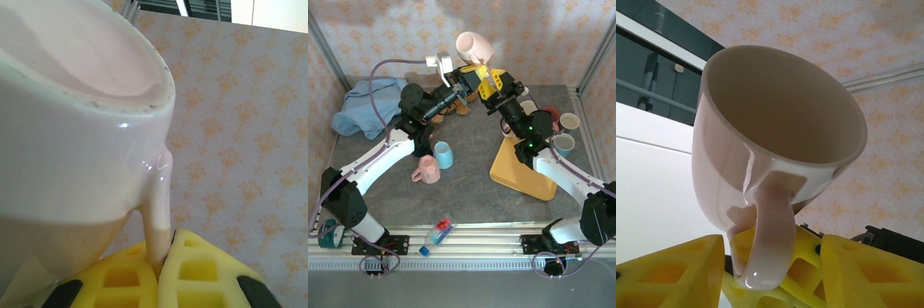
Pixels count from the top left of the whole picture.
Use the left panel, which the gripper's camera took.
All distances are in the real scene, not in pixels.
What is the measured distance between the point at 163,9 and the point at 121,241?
1.855 metres

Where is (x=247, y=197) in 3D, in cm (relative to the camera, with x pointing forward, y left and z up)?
(62.0, -23.1, -10.7)

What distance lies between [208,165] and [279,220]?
21.1cm

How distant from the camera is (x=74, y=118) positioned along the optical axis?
0.167ft

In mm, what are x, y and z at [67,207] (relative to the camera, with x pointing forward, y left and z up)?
(60, 21, -13)

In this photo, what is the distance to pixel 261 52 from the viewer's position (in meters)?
0.638

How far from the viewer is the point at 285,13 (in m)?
1.863

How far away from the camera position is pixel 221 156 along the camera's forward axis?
25.53 inches

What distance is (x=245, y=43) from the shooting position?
2.143 ft

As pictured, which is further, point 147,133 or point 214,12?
point 214,12

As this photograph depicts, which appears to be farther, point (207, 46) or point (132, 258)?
point (207, 46)

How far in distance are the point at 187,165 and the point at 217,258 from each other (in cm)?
60.6

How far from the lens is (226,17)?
2138 mm

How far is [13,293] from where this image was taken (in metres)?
0.068

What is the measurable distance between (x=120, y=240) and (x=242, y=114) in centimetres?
47.6

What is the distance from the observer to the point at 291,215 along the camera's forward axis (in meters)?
0.586

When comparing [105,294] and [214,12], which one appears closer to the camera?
[105,294]
